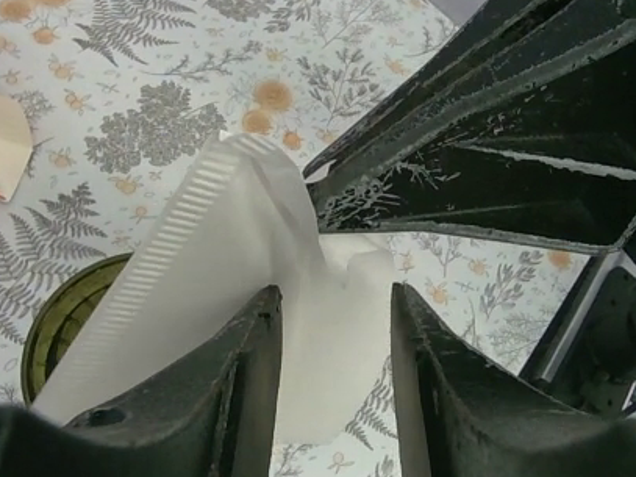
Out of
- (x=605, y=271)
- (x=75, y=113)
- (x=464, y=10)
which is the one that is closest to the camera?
(x=75, y=113)

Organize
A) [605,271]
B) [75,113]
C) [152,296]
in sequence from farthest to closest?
[605,271] → [75,113] → [152,296]

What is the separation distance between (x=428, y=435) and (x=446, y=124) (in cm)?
6.9

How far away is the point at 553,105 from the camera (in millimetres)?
130

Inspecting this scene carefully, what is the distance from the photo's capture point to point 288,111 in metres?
0.623

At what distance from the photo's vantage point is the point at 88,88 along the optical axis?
1.866ft

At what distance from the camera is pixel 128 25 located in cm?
61.0

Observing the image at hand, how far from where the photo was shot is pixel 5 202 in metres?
0.504

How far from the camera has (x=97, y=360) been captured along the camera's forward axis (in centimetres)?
14.5

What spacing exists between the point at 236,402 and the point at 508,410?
3.5 centimetres

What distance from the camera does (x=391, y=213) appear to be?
0.140m

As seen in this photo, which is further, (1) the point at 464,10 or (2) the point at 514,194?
(1) the point at 464,10

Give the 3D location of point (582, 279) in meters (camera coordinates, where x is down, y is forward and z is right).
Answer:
(0.044, 0.648, 0.284)

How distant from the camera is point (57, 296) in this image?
0.288 meters

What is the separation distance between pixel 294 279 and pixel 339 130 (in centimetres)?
50.2

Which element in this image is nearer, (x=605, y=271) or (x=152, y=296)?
(x=152, y=296)

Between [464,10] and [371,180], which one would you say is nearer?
[371,180]

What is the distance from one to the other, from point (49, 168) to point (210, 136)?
14.4 centimetres

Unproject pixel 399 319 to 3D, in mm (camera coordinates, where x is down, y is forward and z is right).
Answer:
(17, 126, 17)

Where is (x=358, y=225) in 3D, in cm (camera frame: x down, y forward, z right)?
(-0.3, 14.1, 0.9)

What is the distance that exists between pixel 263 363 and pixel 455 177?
0.060m

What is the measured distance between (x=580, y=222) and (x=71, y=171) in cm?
47.4

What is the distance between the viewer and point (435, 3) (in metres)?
0.771
